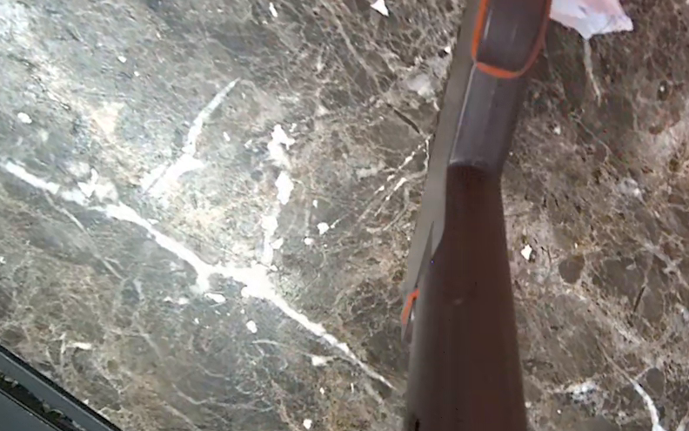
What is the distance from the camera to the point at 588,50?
28.5 centimetres

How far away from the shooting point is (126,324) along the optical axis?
0.345 meters

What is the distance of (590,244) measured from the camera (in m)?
0.320

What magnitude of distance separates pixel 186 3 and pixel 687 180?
0.279 metres

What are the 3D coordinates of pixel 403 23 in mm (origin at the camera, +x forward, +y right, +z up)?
(287, 31, 89)

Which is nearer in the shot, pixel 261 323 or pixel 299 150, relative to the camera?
pixel 299 150

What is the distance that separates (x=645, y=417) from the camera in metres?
0.357

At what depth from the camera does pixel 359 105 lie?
30.1 cm

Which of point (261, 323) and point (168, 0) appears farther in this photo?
point (261, 323)

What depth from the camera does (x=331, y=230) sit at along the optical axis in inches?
12.74

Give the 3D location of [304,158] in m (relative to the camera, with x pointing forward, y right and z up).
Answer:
(0.311, -0.017, 0.028)

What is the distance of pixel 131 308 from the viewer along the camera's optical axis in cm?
34.2

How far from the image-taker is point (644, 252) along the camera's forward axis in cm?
32.1

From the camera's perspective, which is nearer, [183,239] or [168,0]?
[168,0]

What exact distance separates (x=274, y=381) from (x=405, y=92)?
0.562 ft

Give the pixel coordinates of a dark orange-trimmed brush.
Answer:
(502, 16)

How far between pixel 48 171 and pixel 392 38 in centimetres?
17.7

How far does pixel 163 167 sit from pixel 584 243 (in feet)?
0.749
